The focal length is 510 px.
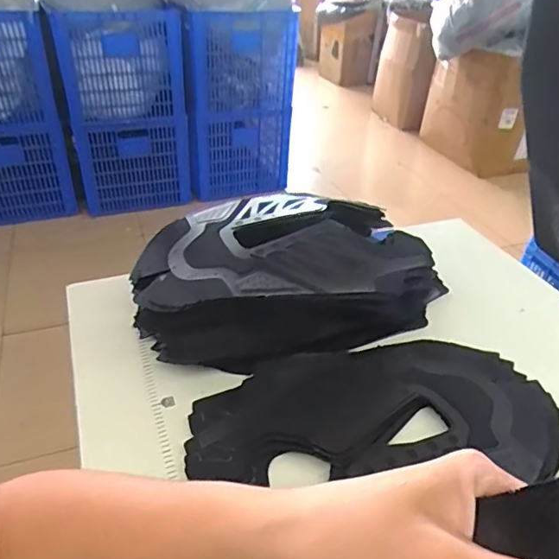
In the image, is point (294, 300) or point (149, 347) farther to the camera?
point (149, 347)

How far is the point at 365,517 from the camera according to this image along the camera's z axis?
176 mm

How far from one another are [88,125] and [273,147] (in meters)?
0.904

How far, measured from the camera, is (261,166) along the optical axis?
2.587 meters

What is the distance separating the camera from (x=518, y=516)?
0.175 m

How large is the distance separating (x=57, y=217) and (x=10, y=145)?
343 mm

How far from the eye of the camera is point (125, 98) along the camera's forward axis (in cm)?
222.2

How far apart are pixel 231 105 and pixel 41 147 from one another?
920mm

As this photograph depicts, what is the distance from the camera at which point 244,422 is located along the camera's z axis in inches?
16.79

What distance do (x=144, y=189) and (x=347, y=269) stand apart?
80.20 inches

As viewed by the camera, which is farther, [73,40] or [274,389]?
[73,40]

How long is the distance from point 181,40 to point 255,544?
2.583 metres

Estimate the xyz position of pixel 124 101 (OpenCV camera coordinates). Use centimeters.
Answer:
(-66.8, -76.9, 221.7)

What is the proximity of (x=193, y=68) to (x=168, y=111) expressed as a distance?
246mm

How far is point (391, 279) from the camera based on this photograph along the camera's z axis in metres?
0.506

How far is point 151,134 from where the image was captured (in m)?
2.292

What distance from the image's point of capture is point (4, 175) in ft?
6.533

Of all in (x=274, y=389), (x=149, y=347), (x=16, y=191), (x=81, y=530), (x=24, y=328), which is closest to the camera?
(x=81, y=530)

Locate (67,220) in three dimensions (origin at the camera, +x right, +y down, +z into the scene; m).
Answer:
(-0.906, -0.252, 2.196)

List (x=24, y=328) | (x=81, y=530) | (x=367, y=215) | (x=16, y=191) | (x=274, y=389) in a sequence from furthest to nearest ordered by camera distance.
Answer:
(x=16, y=191) > (x=24, y=328) > (x=367, y=215) > (x=274, y=389) > (x=81, y=530)

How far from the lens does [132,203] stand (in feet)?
7.808

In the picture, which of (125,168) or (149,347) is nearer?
(149,347)

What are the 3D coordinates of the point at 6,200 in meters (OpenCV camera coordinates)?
(-1.095, -0.315, 2.059)
